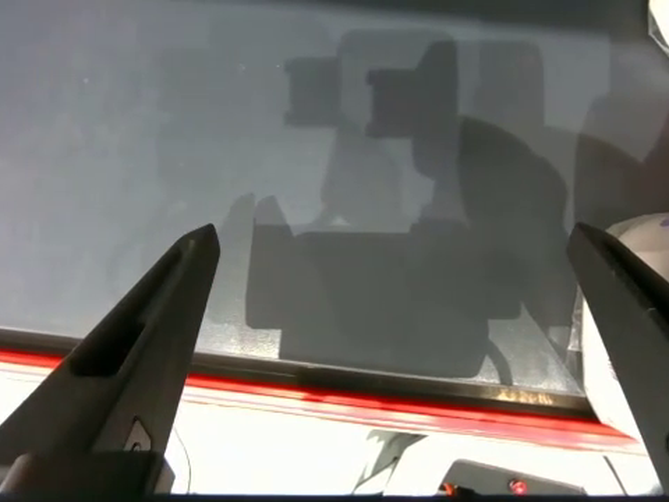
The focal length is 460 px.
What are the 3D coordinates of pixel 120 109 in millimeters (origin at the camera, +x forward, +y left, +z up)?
(177, 80, 53)

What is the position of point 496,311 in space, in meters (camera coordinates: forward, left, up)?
(0.162, -0.059, -0.022)

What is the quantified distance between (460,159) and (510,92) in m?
0.032

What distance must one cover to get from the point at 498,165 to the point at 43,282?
174 millimetres

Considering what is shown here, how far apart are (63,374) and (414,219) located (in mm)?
119

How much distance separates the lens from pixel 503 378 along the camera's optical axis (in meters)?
0.160

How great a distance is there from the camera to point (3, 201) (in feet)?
0.584

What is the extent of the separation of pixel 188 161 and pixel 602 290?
14.4 centimetres

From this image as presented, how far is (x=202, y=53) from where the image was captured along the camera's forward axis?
0.177 meters

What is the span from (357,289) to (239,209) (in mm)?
53

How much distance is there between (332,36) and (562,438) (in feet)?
0.557

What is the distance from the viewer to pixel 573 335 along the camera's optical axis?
159mm

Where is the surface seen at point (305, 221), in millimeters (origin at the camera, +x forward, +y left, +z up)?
(169, 10, 11)

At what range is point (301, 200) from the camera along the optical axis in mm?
170

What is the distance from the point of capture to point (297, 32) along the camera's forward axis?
0.175 m

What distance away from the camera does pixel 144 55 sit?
178mm

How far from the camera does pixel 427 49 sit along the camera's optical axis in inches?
6.72

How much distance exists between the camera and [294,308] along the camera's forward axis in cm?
16.7
